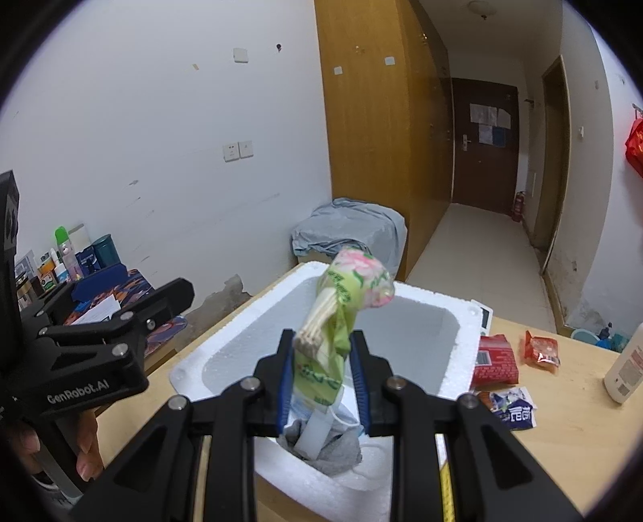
What depth would a depth sensor at the camera report for the spot at (245, 125) in centimeters? Roughly is fine. Write numbers in words.
=> One hundred one centimetres
I want to know how far the spot at (420, 413) is from the camera. I need it in centimeters. Roughly is fine. Write numbers in words.
=> Six centimetres
How far away from the viewer does the spot at (226, 279) sit in centimeters? Roughly is fine. Write numbers in words.
=> One hundred eighteen centimetres
Of the spot at (314, 118) and the spot at (114, 336), is the latter farther from the camera?
=> Nope
How long would a straight line from the spot at (426, 228) to the spot at (326, 180) be in centimeters? Roughly is fine. Write numbers in words.
=> One hundred centimetres
